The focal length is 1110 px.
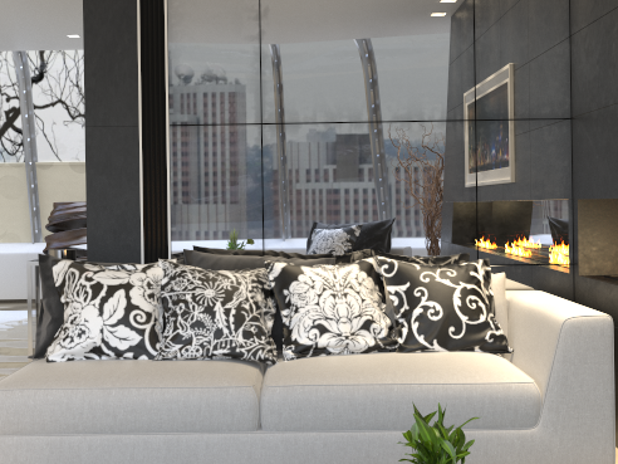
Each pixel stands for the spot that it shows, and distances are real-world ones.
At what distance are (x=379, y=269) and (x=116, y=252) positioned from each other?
1.46 meters

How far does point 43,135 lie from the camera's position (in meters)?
13.7

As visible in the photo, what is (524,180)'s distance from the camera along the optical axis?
19.6ft

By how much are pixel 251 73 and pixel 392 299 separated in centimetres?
148

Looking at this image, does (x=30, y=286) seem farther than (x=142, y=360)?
Yes

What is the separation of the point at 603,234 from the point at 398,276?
1.22 metres

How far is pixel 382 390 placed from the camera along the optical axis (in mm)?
4605

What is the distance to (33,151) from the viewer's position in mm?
13725

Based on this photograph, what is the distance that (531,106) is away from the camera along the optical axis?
5.97 m

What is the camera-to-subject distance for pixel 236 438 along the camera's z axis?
15.1 feet

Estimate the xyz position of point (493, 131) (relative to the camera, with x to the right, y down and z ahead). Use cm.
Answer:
(98, -54, 597)

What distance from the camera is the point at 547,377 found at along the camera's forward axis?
4626 mm

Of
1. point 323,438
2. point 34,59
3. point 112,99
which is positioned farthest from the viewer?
point 34,59

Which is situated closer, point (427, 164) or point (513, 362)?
point (513, 362)

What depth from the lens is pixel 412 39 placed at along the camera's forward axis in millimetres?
5952

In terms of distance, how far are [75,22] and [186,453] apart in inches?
262

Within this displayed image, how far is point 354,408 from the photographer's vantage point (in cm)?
459

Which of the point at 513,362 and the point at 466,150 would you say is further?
the point at 466,150

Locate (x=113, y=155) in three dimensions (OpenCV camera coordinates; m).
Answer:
(-1.05, -0.41, 5.95)

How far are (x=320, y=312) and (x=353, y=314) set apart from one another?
0.15 metres

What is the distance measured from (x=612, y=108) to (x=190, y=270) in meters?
2.11

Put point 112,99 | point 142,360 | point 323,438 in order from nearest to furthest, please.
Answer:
point 323,438
point 142,360
point 112,99

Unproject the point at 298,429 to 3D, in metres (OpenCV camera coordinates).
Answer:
(-0.04, 0.81, 4.60)
